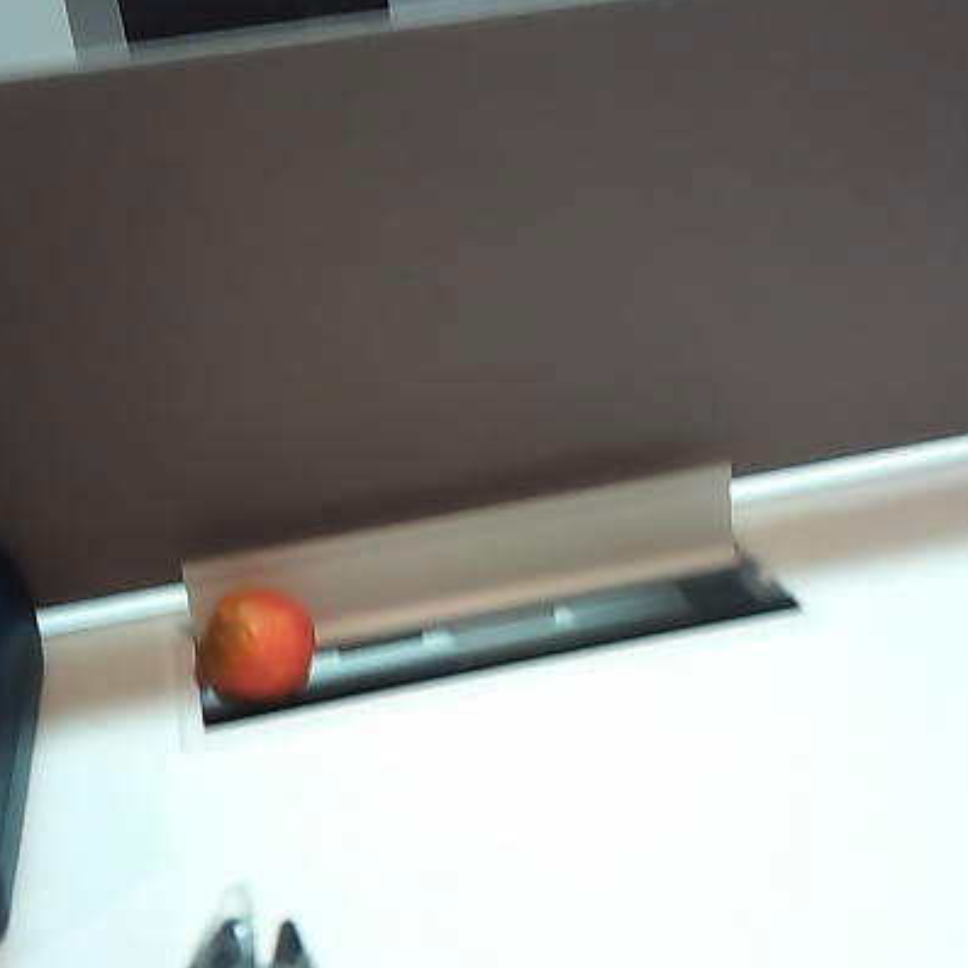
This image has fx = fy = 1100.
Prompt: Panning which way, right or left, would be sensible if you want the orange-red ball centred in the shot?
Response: Left

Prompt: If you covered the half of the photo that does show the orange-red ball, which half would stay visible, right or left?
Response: Right

